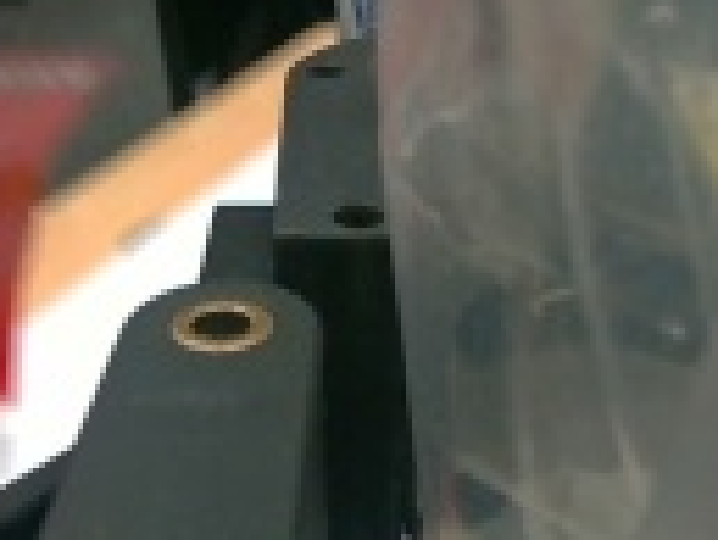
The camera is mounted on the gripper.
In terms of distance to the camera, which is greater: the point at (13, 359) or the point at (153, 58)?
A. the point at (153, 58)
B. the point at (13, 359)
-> A
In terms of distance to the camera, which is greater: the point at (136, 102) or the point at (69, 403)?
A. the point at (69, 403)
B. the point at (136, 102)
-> B
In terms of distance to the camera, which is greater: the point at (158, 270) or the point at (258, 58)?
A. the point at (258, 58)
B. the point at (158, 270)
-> A
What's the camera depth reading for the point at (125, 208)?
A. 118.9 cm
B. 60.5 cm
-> B
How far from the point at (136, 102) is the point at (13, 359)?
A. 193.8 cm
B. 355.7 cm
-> A
